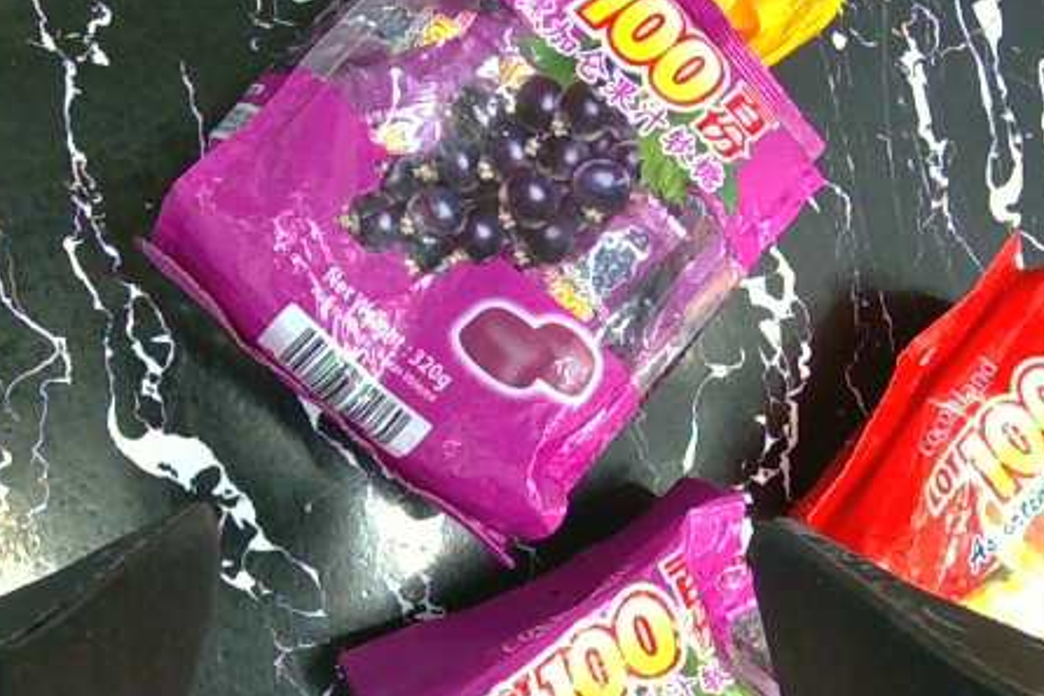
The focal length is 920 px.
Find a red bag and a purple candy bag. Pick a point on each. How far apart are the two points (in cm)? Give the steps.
Red bag: at (1026, 479), depth ≈ 31.4 cm
Purple candy bag: at (516, 169), depth ≈ 23.7 cm
Gap across the image ≈ 19.8 cm
Depth gap = 31.4 − 23.7 = 7.7 cm
Distance = √(gap across the image² + depth gap²) = √(19.8² + 7.7²) = 21.2 cm
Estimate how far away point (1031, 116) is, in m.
0.39
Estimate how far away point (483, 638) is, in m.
0.26
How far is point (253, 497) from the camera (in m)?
0.28
